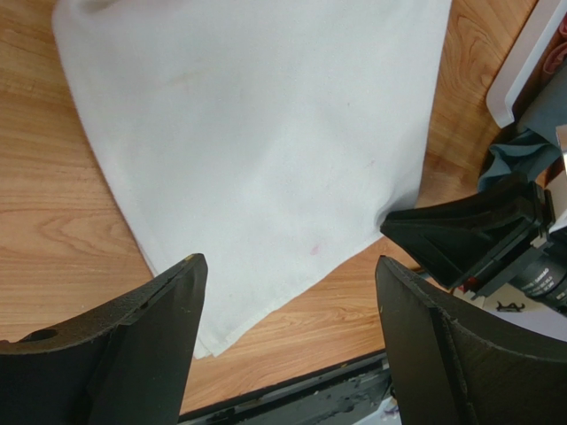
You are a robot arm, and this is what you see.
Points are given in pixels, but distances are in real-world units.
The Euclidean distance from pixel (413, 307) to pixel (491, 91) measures 36 cm.
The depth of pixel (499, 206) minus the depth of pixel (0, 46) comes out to 16 cm.
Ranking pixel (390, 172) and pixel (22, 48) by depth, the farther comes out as pixel (390, 172).
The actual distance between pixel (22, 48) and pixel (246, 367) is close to 29 cm.
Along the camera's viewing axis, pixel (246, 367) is 34 cm out.
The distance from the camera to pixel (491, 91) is 38 cm.
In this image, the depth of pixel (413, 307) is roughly 10 cm.
